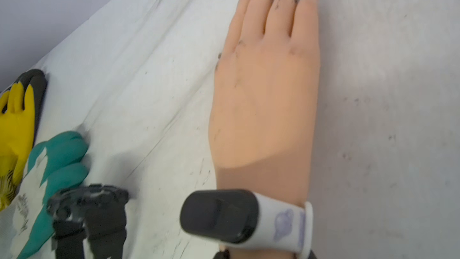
Okay, and how long is the watch located at column 237, row 218?
Approximately 5.3 cm.
How far back from the lens is the watch located at column 237, row 218?
Around 7.1 cm.
